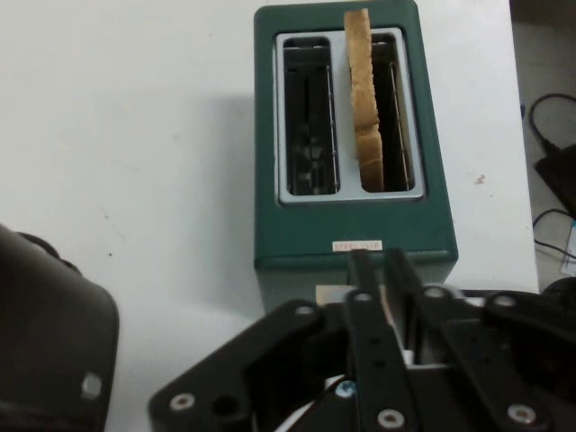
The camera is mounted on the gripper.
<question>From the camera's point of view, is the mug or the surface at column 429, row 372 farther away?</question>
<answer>not found</answer>
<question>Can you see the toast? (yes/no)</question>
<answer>yes</answer>
